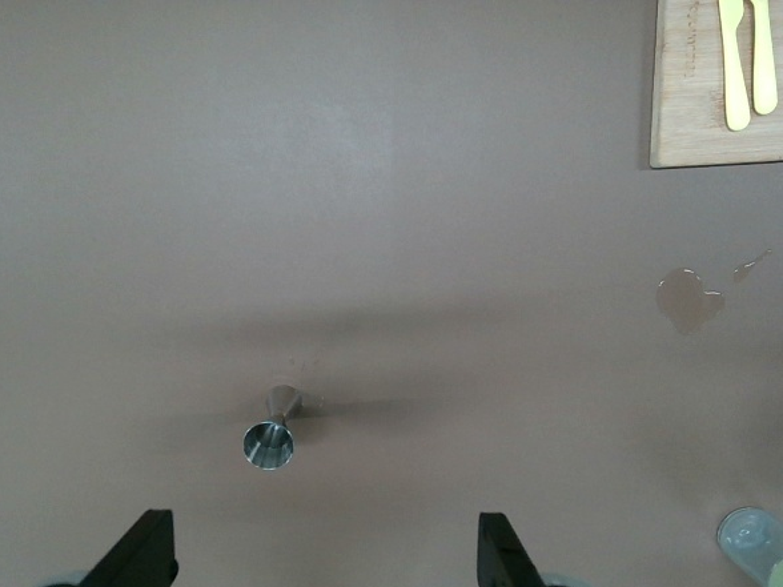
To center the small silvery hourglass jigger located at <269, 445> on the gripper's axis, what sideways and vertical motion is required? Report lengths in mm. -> 78 to the left and 81 down
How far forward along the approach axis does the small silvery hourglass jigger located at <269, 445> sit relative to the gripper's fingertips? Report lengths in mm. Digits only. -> 321
